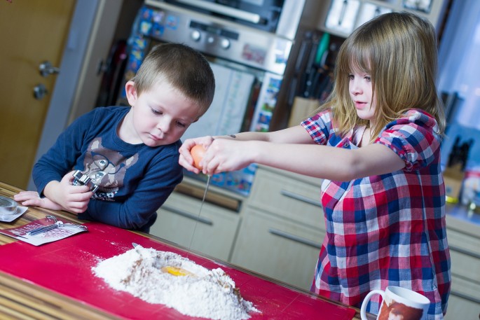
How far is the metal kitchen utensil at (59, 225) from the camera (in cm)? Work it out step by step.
Edge pixels: (26, 233), (86, 227)
True size ≈ 11.8 cm
Size in the image = sqrt((86 - 26)^2 + (233 - 227)^2) = 60 px
Focal length ≈ 550 px
Depth = focal length * true size / size in the image = 550 * 11.8 / 60 = 108.2 cm
